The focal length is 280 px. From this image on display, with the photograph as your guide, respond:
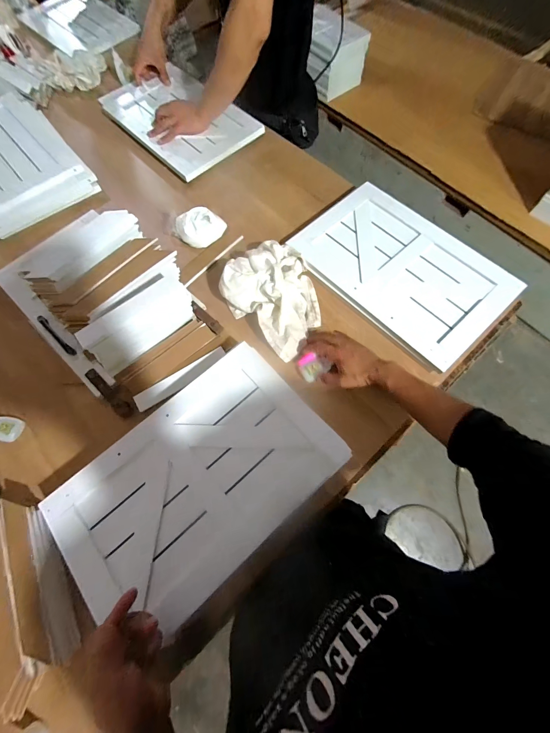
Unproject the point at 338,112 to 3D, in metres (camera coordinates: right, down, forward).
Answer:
(0.380, -1.518, 1.678)

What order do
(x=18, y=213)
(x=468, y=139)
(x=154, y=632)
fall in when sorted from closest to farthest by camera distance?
(x=154, y=632)
(x=18, y=213)
(x=468, y=139)

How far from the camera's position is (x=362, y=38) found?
1455mm

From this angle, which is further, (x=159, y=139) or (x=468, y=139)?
(x=468, y=139)

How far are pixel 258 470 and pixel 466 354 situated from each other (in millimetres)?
441

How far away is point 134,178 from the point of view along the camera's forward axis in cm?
74.6

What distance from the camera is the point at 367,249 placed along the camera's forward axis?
2.014ft

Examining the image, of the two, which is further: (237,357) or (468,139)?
(468,139)

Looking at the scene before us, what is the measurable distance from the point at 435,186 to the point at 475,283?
1234 millimetres

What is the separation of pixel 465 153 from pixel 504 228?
510mm

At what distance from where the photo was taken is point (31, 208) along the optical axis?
0.678 metres

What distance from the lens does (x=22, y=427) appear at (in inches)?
20.70

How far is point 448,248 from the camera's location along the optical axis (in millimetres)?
599

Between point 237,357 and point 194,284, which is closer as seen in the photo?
point 237,357

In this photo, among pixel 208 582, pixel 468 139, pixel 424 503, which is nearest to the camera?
pixel 208 582

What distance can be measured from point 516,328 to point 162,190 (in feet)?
5.928

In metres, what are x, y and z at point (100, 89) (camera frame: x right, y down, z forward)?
(-0.561, -0.889, 0.901)

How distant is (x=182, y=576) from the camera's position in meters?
0.397

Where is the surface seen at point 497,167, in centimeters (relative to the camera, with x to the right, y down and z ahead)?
(113.9, -101.8, 143.9)

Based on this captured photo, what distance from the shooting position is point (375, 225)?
0.639m

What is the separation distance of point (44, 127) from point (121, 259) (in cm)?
55.7

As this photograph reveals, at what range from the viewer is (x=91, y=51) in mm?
926

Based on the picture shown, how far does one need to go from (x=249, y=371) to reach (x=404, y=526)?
3.765 ft
